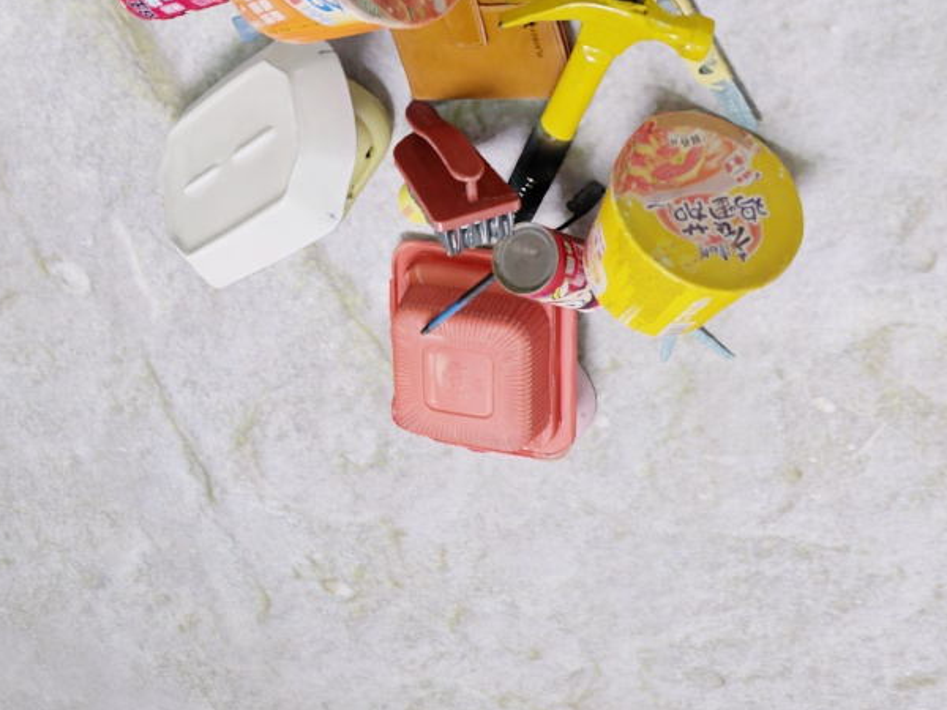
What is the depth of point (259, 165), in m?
1.084
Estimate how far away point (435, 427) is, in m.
1.262
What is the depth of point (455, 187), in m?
1.021
